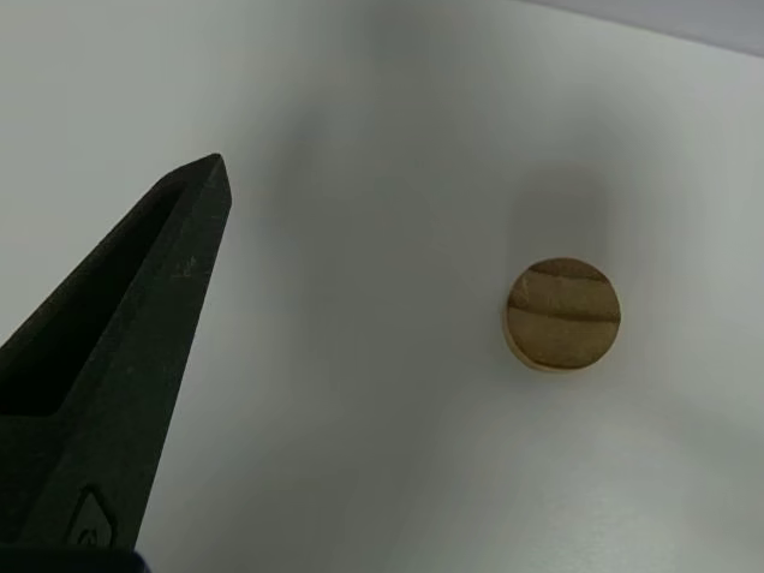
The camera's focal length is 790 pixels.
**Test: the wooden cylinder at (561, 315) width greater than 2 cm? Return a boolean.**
true

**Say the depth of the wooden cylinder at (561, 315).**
The wooden cylinder at (561, 315) is at a depth of 24 cm.

